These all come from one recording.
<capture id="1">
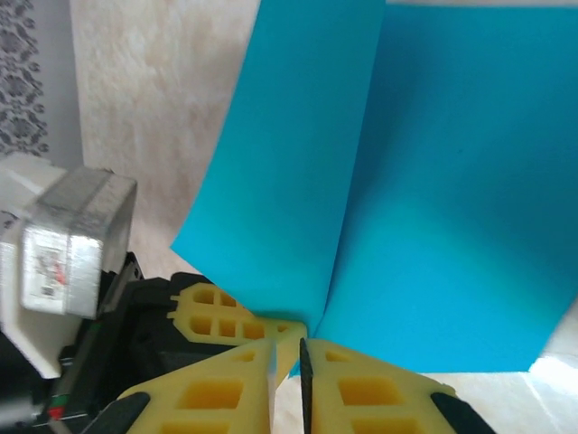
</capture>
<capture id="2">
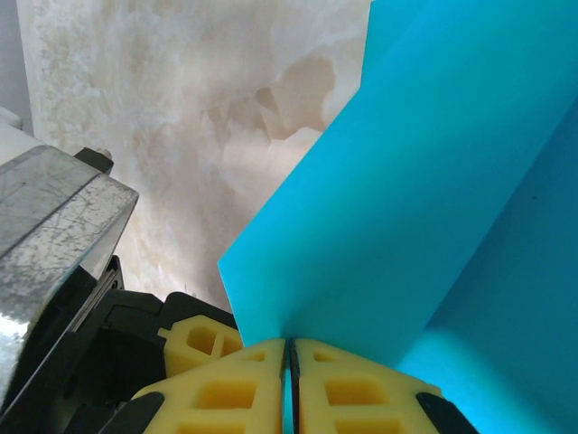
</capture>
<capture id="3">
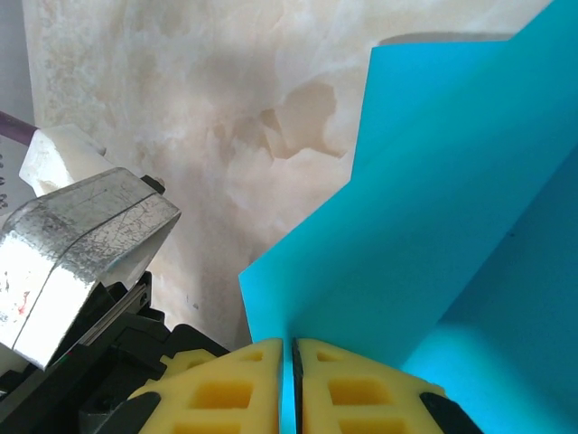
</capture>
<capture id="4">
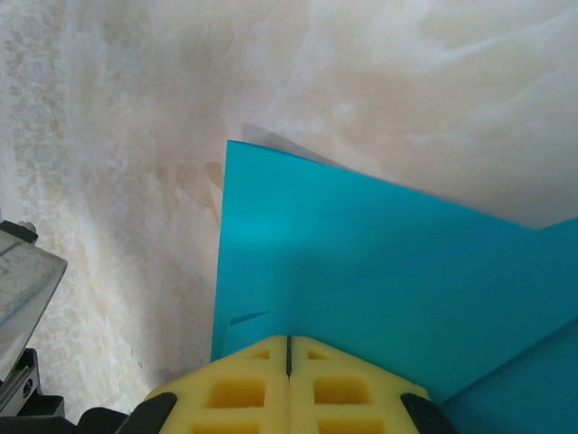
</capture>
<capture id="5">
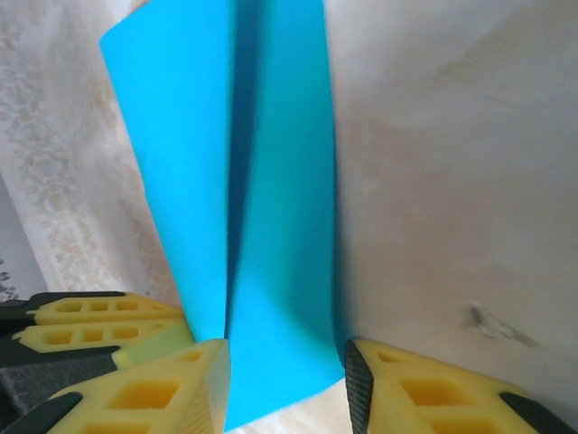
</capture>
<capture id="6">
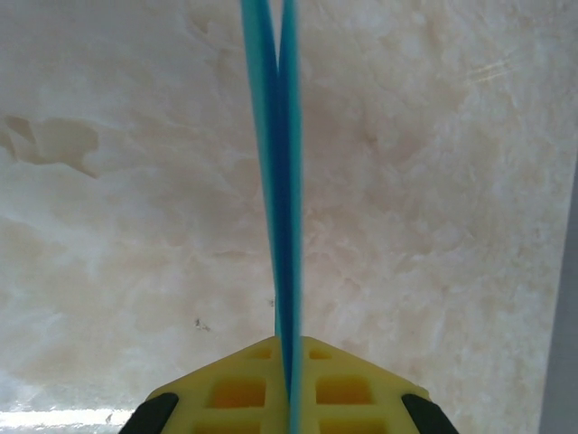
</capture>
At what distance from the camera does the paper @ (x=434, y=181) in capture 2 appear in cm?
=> Roughly 8.3 cm from the viewpoint.
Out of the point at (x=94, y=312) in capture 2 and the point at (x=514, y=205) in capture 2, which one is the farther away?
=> The point at (x=94, y=312) in capture 2 is farther.
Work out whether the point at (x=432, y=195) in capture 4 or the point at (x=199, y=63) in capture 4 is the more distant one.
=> My answer is the point at (x=199, y=63) in capture 4.
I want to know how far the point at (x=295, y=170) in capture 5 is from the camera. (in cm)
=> About 8.5 cm.
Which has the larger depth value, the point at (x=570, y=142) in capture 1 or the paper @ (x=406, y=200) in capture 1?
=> The farther one is the paper @ (x=406, y=200) in capture 1.
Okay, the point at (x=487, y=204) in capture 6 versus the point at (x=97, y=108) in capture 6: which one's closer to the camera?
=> Pretty sure it's the point at (x=97, y=108) in capture 6.
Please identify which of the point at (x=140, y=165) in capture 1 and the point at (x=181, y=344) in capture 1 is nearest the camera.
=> That's the point at (x=181, y=344) in capture 1.
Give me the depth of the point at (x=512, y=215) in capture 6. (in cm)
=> I'd estimate 41.5 cm.
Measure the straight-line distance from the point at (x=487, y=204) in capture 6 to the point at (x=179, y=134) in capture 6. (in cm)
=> Straight line: 33.4 cm.
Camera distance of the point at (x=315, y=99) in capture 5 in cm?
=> That's 7.5 cm.
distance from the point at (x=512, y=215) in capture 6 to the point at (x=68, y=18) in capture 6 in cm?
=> I'd say 45.5 cm.
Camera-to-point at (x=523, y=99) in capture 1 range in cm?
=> The point at (x=523, y=99) in capture 1 sits about 10.2 cm away.
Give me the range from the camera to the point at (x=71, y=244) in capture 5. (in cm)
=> It's 30.7 cm away.
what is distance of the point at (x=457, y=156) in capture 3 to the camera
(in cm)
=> Close to 7.5 cm.
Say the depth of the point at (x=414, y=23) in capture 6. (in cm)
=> That's 31.8 cm.
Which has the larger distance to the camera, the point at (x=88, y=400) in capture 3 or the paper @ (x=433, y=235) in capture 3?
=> The point at (x=88, y=400) in capture 3 is the farther one.
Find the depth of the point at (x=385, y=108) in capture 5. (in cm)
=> The depth is 6.5 cm.
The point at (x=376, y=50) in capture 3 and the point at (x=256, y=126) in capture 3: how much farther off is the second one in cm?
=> About 4.5 cm further away.
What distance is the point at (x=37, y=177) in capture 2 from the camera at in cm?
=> That's 6.9 cm.
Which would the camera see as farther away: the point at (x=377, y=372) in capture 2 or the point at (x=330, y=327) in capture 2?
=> The point at (x=330, y=327) in capture 2, it's more distant.
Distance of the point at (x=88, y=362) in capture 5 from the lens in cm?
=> It's 12.4 cm away.
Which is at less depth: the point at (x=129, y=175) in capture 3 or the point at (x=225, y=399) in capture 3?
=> Looks like the point at (x=225, y=399) in capture 3.
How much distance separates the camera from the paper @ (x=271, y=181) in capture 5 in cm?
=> 9.1 cm.
